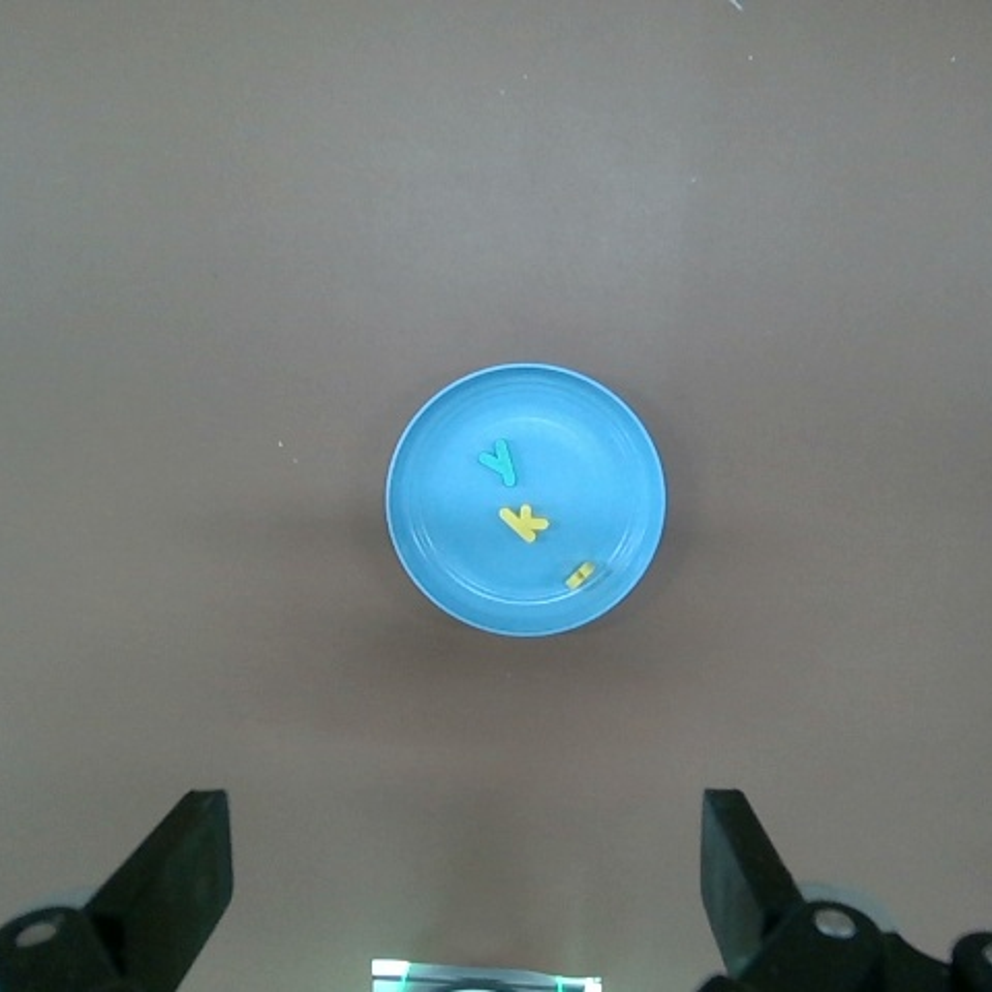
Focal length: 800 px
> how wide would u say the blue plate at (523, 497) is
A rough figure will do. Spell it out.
one hundred ninety-six millimetres
